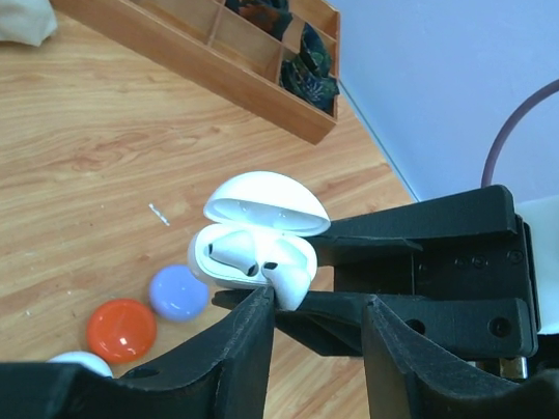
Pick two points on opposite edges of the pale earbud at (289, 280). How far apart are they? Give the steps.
Real span ≈ 1.4 cm
Edge pixels: (274, 289), (307, 272)
Apparent span = √((307 - 274)² + (289 - 272)²) = 37 px
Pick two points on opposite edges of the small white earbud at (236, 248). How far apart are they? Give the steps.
Real span ≈ 1.3 cm
Edge pixels: (229, 265), (245, 231)
Apparent span = √((245 - 229)² + (265 - 231)²) = 38 px
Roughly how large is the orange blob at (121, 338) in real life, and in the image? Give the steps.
Real span ≈ 4.7 cm
Edge pixels: (121, 299), (121, 362)
Apparent span = 362 - 299 = 63 px
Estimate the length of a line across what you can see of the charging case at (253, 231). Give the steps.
Real span ≈ 4.2 cm
Edge pixels: (208, 218), (313, 249)
Apparent span = √((313 - 208)² + (249 - 218)²) = 109 px
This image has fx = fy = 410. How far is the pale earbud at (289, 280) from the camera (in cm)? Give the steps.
Distance from the camera = focal length · real span / apparent span = 410 · 1.4 / 37 = 15.5 cm
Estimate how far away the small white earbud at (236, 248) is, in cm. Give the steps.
Distance from the camera = focal length · real span / apparent span = 410 · 1.3 / 38 = 14.0 cm
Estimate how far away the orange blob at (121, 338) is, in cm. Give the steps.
Distance from the camera = focal length · real span / apparent span = 410 · 4.7 / 63 = 30.6 cm
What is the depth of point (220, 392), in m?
0.08
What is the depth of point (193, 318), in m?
0.35
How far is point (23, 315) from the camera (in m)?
0.28
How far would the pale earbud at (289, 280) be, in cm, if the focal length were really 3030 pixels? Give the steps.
Distance from the camera = focal length · real span / apparent span = 3030 · 1.4 / 37 = 114.6 cm
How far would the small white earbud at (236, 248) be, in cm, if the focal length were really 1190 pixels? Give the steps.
Distance from the camera = focal length · real span / apparent span = 1190 · 1.3 / 38 = 40.7 cm
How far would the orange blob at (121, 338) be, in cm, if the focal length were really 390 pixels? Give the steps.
Distance from the camera = focal length · real span / apparent span = 390 · 4.7 / 63 = 29.1 cm
